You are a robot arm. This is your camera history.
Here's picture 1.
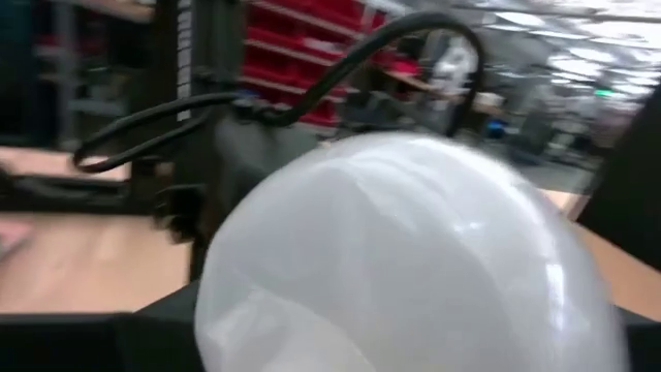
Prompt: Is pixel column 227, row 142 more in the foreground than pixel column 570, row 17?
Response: yep

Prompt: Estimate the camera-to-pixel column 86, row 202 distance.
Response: 44 centimetres

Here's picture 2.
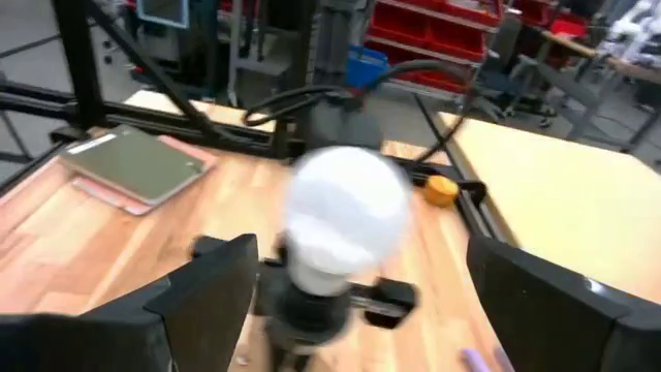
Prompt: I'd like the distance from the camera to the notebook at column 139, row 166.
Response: 52 centimetres

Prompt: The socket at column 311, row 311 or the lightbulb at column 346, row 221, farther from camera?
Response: the socket

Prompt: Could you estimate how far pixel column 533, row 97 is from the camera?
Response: 324 centimetres

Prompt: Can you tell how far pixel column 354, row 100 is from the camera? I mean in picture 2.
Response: 28 centimetres

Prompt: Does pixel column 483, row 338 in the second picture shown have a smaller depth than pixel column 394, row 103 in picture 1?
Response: yep

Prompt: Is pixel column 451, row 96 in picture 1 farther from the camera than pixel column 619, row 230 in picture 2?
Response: yep

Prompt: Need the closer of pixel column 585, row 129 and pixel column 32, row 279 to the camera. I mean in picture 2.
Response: pixel column 32, row 279

